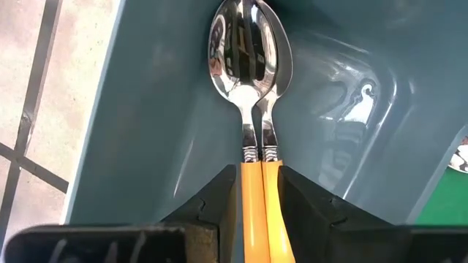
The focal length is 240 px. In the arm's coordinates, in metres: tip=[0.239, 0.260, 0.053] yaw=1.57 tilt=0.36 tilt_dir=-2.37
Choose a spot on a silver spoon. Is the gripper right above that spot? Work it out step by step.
Silver spoon: at (248, 36)
Going straight down, the gripper lands at: (269, 158)
Error right in the picture ≈ -0.009 m
Error up in the picture ≈ 0.069 m
Picture right, in the arm's axes = (cos(yaw), sin(yaw)) = (cos(1.57), sin(1.57)) = (0.001, 1.000)
Picture up, in the arm's axes = (-sin(yaw), cos(yaw)) = (-1.000, 0.001)
Move = error right · picture right + error up · picture up = -0.009 · (0.001, 1.000) + 0.069 · (-1.000, 0.001) = (-0.069, -0.009) m
Goal = tip + move = (0.239, 0.260) + (-0.069, -0.009) = (0.170, 0.251) m
Length of the move = √((-0.069)² + (-0.009)²) = 0.070 m
Lined up (within 0.02 m)? 0.070 ≥ 0.02, so no
